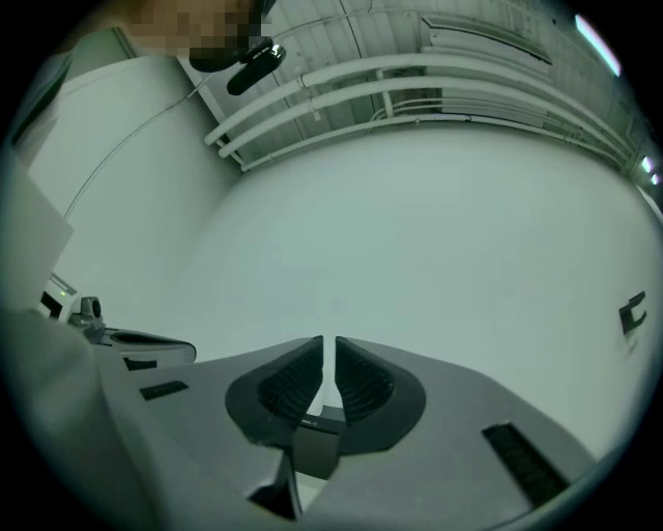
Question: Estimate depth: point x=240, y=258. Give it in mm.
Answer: Relative to the camera, point x=240, y=258 sits at a depth of 610 mm.

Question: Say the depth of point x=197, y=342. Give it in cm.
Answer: In camera coordinates, point x=197, y=342 has a depth of 43.3 cm.

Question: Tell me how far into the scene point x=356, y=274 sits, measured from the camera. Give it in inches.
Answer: The camera is separated from point x=356, y=274 by 16.6 in.

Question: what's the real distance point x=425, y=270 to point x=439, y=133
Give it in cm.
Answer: The real-world distance between point x=425, y=270 and point x=439, y=133 is approximately 111.2 cm.

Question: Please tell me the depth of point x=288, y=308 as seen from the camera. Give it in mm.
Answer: The distance between the lens and point x=288, y=308 is 419 mm.

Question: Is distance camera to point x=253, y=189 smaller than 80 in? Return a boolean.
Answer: true

